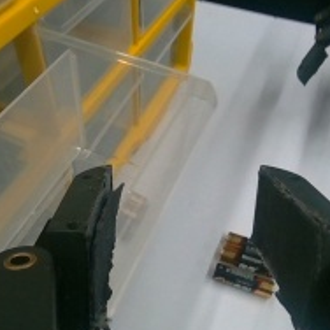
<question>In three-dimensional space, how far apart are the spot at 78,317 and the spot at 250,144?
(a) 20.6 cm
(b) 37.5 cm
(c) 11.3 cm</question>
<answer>b</answer>
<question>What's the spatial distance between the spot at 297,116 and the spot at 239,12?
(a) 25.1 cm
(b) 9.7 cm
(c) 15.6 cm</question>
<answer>a</answer>
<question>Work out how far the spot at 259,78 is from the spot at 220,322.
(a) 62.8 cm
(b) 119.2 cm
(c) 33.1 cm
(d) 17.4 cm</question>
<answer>c</answer>
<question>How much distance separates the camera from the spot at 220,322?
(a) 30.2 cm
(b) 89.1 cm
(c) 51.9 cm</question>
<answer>a</answer>
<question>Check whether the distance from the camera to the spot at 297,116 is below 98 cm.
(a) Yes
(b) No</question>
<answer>a</answer>
